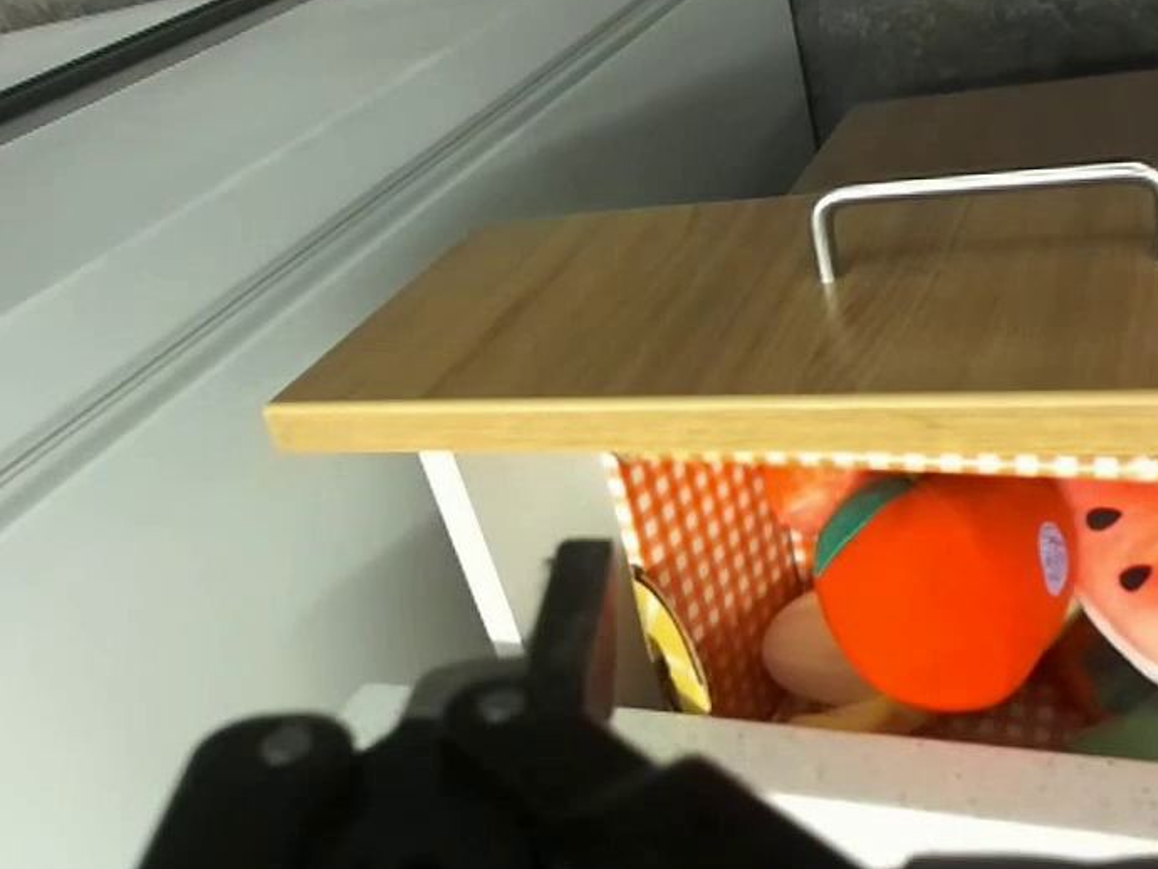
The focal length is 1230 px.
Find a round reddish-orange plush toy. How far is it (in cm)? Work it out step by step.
Position in the image: (947, 569)
Endpoints: (818, 593), (1069, 593)
Apparent size = 1069 - 818 = 251 px
Real size ≈ 7.5 cm
Distance = focal length · real size / apparent size = 1230 · 7.5 / 251 = 36.8 cm
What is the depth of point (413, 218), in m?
0.597
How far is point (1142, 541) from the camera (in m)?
0.369
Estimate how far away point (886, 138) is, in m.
0.942
